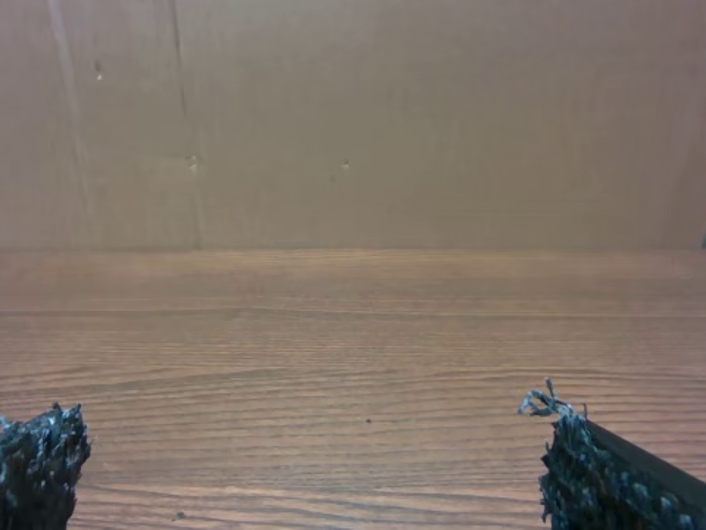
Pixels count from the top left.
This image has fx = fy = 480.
Comparing point x=522, y=421 and point x=58, y=171, the more distant object is point x=58, y=171.
The range from the camera to point x=330, y=175 is 0.599 m.
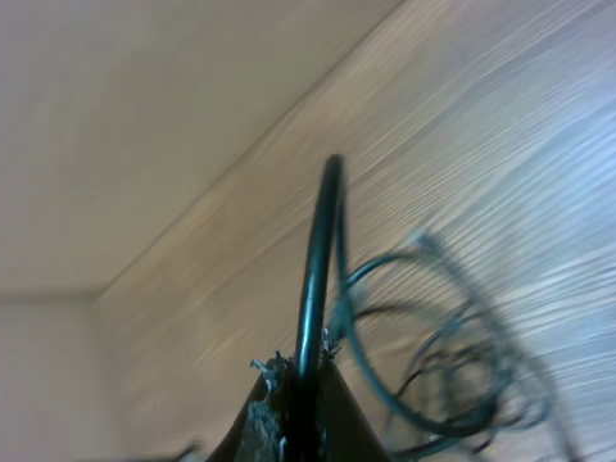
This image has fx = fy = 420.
Comparing point x=123, y=350 and point x=371, y=263, the more distant object is point x=123, y=350.
The range from the camera to point x=166, y=431 is 0.845 m.
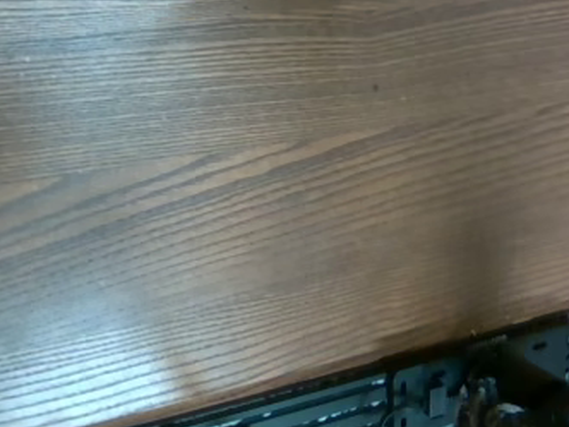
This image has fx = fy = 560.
Comparing point x=50, y=359 and point x=458, y=232, the more distant object is point x=458, y=232.
The range from the camera to point x=261, y=199 is 0.431 m.
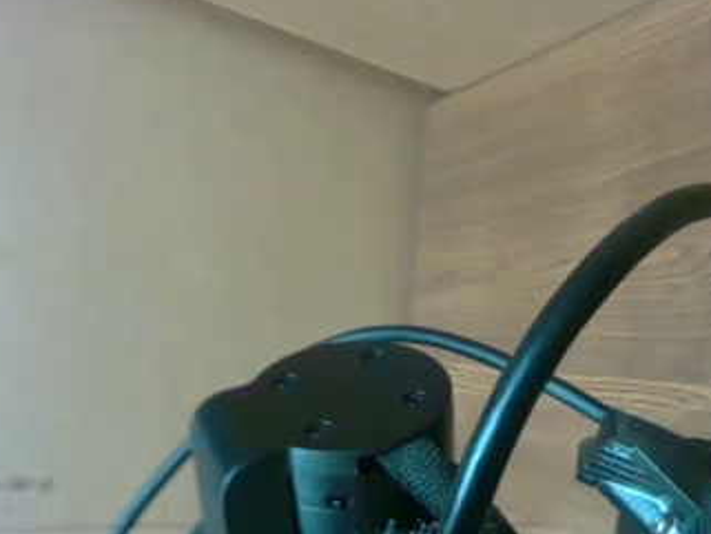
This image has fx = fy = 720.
Comparing point x=355, y=493 and point x=331, y=162, the more distant object is point x=331, y=162.
The range from the camera to point x=209, y=311 is 0.919 m.
